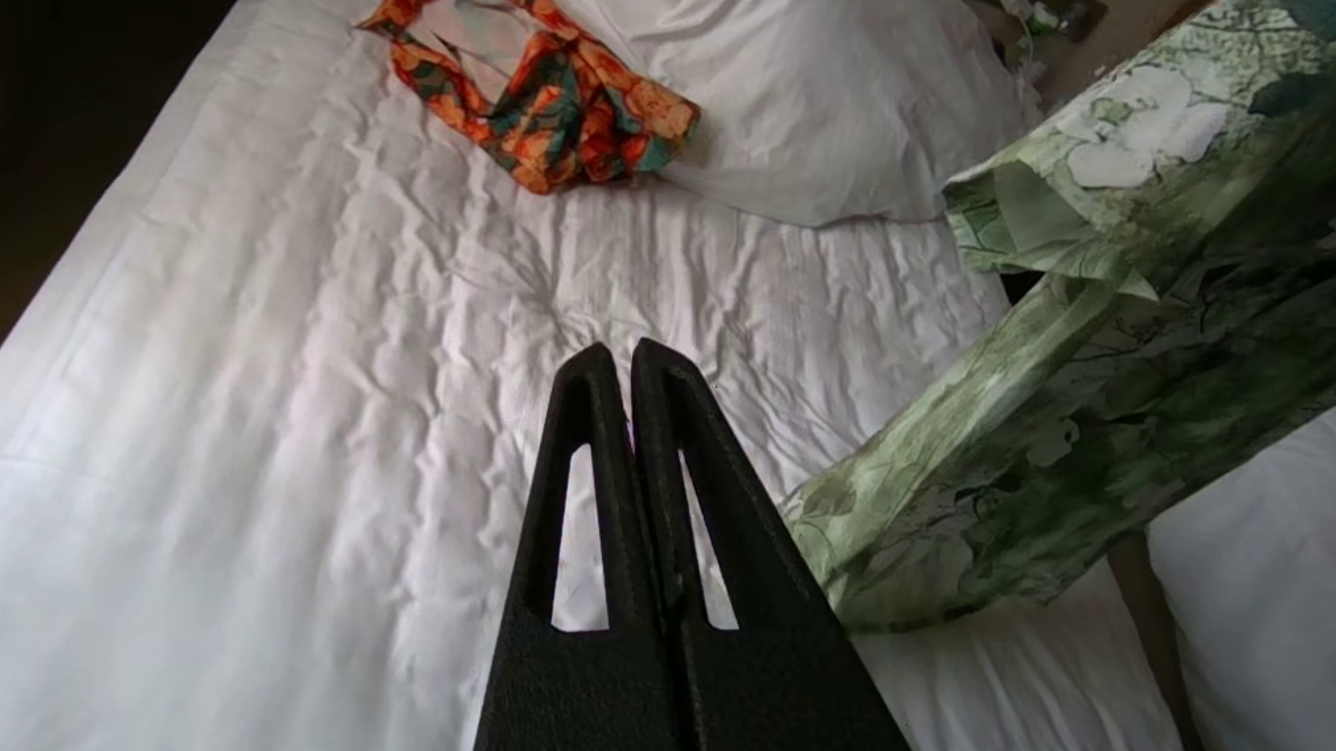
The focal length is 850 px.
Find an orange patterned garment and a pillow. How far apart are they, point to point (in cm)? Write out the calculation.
Orange patterned garment: pixel (547, 94), depth ≈ 102.6 cm
Pillow: pixel (823, 69), depth ≈ 108.9 cm
Gap in the image plane ≈ 36.1 cm
Depth gap = 108.9 - 102.6 = 6.3 cm
Distance = √(gap in the image plane² + depth gap²) = √(36.1² + 6.3²) = 36.6 cm
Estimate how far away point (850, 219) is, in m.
1.255
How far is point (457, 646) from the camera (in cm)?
65.8
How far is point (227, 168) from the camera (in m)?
0.883
